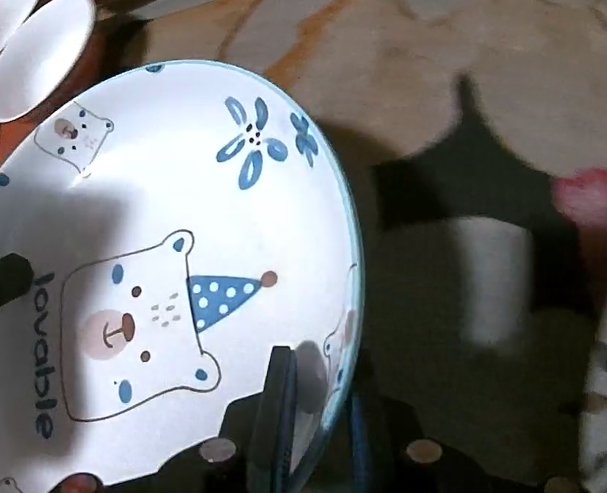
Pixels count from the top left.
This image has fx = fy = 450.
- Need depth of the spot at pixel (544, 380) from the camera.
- 0.168 meters or so.
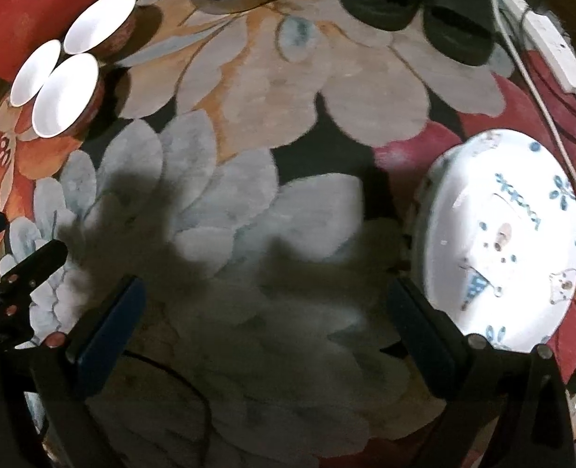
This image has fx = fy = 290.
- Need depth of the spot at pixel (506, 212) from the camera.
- 0.194 meters or so.
